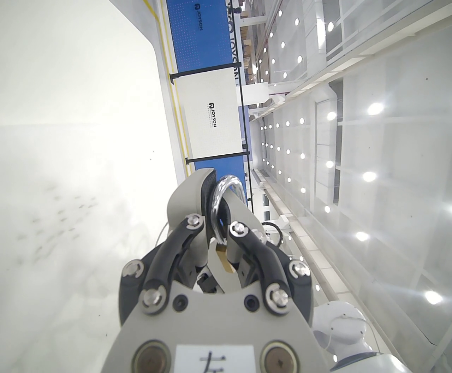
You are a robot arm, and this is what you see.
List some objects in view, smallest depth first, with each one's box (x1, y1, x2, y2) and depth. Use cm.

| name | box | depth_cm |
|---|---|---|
| blue barrier panel | [167, 0, 233, 72] | 233.8 |
| white barrier panel | [175, 68, 243, 158] | 264.3 |
| blue barrier panel | [194, 156, 247, 195] | 304.9 |
| white barrier panel | [236, 82, 269, 106] | 527.3 |

